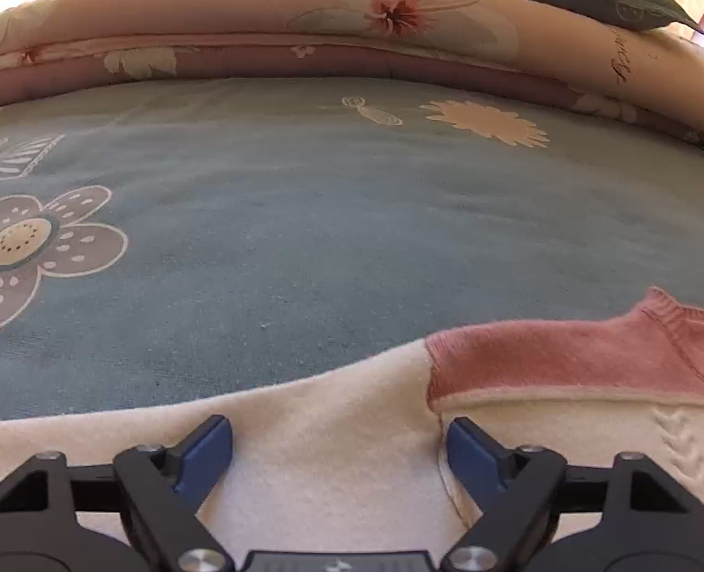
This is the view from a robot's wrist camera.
<question>Along the viewing direction, how far away is the spot at pixel (x=347, y=0)?</question>
<answer>0.539 metres</answer>
<question>What is the depth value of the spot at pixel (x=191, y=460)?</question>
<answer>0.107 metres</answer>
<question>In this picture, how far from the camera is the spot at pixel (x=76, y=454)?</question>
<answer>0.132 metres</answer>
<question>Which would the camera see as farther away: the spot at pixel (x=100, y=220) or the spot at pixel (x=295, y=432)?</question>
<answer>The spot at pixel (x=100, y=220)</answer>
<question>what is distance of the spot at pixel (x=453, y=82) to the camera</question>
<answer>0.608 metres</answer>
<question>Is the gap between the camera and the spot at pixel (x=149, y=176) smaller than 0.2 metres? Answer yes or no.</question>
<answer>No</answer>
<question>Roughly how far is the spot at pixel (x=149, y=176) from the spot at pixel (x=100, y=220) in the actual scene?</question>
<answer>0.069 metres</answer>
<question>What is the distance between the spot at pixel (x=453, y=82) and the spot at pixel (x=347, y=0), measured point to point?</question>
<answer>0.190 metres</answer>
